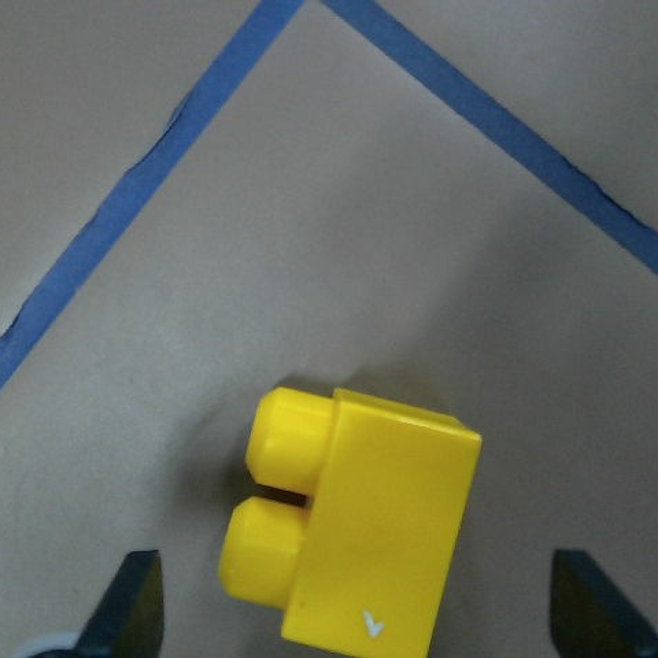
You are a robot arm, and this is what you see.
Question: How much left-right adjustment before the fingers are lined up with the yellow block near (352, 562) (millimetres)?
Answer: left by 2 millimeters

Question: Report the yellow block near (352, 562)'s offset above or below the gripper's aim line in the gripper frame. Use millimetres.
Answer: down by 1 millimeter

